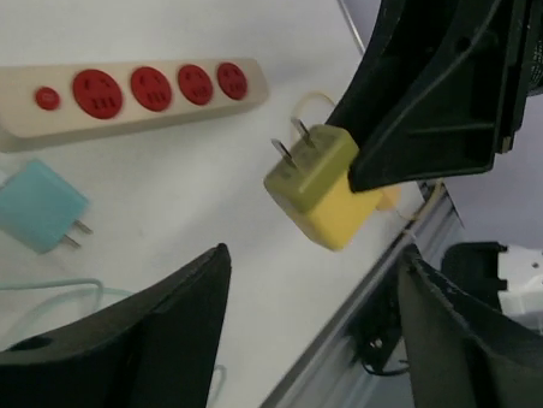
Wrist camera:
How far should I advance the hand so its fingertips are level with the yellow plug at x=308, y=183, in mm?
49 millimetres.
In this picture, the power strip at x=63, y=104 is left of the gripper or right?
I'm going with left.
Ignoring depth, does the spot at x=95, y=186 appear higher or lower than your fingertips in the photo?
In the photo, the spot at x=95, y=186 appears higher than the fingertips.
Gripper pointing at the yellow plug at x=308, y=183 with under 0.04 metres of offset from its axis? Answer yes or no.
yes
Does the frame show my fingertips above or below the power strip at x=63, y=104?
The fingertips appear below the power strip at x=63, y=104 in the frame.
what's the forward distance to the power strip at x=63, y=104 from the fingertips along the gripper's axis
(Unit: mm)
About 161 millimetres, forward only.
